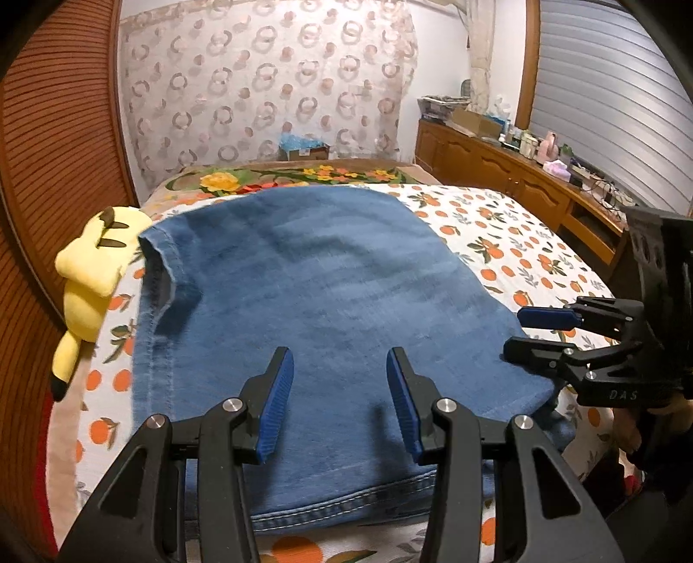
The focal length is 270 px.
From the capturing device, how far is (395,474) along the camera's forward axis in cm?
9.6

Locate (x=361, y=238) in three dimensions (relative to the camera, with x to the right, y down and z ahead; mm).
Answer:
(17, -39, 198)

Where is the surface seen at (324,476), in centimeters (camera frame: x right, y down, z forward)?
(-0.6, 8.1, 9.8)

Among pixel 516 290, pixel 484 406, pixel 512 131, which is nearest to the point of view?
pixel 484 406

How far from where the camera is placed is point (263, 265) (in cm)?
18.0

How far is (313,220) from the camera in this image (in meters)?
0.198

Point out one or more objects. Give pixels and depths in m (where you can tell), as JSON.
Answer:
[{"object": "wooden sideboard", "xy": [497, 164], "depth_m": 1.267}, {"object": "yellow plush toy", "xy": [95, 269]}, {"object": "floral blanket", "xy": [269, 177], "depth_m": 1.110}, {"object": "orange-print bed sheet", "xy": [497, 242], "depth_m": 0.313}]

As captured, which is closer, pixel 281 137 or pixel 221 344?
pixel 221 344

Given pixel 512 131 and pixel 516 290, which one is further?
pixel 512 131

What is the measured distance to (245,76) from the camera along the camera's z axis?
1318 millimetres

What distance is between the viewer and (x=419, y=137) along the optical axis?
1.925 meters

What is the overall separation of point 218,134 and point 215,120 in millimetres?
110

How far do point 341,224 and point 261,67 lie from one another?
1.929 metres

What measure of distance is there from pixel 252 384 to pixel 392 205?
20.1 cm

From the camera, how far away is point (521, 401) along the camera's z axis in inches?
4.78

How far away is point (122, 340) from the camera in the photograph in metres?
0.173

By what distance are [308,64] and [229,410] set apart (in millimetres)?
2091

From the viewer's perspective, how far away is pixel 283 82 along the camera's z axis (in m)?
1.427
